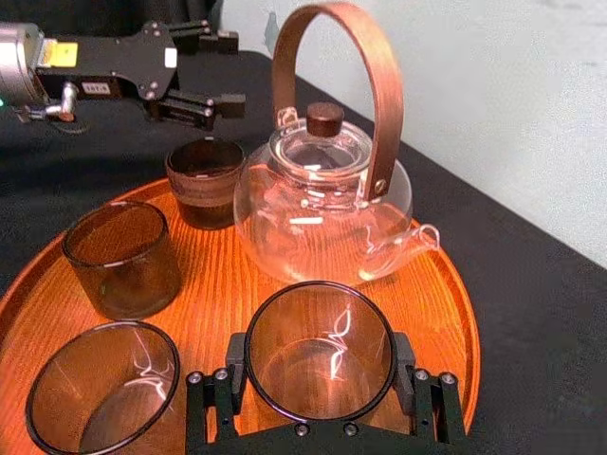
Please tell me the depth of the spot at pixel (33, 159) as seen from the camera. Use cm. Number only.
43.6

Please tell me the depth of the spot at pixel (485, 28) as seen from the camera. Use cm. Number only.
34.6

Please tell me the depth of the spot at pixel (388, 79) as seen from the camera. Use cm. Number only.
19.5

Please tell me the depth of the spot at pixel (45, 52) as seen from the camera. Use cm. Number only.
27.9

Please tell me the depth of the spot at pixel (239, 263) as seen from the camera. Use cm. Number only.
31.2

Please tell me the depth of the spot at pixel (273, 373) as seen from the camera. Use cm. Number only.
20.2

